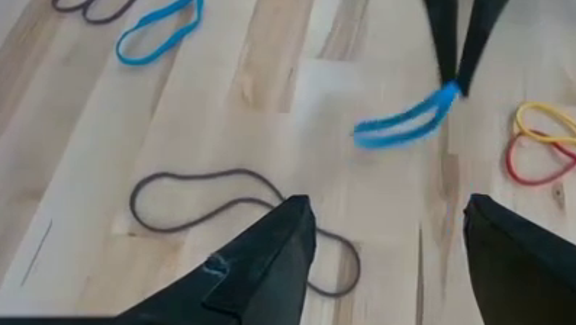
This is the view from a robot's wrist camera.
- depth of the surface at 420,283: 25 centimetres.
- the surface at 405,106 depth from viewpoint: 31 centimetres.
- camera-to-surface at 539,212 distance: 26 centimetres.
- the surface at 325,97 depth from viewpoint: 31 centimetres.
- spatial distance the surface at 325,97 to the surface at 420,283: 13 centimetres.
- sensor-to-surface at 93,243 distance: 28 centimetres.
